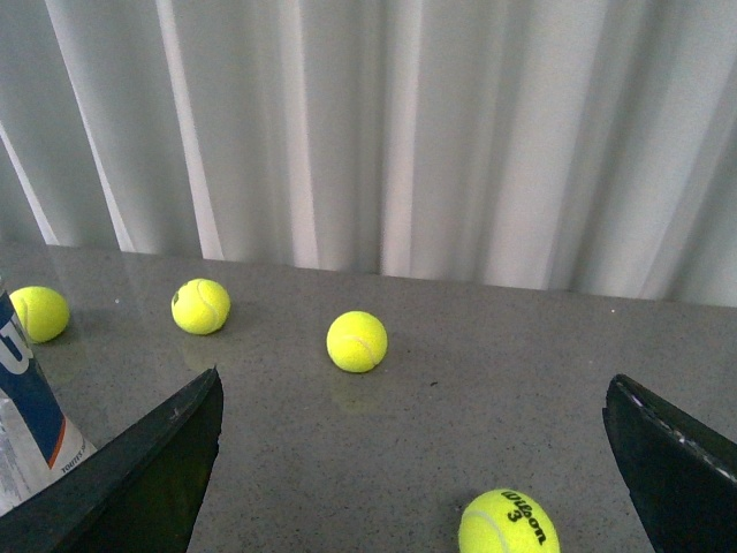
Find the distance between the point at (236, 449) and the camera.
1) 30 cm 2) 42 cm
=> 2
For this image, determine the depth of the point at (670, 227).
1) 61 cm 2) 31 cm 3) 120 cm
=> 1
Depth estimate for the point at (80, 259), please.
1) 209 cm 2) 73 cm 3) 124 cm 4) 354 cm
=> 2
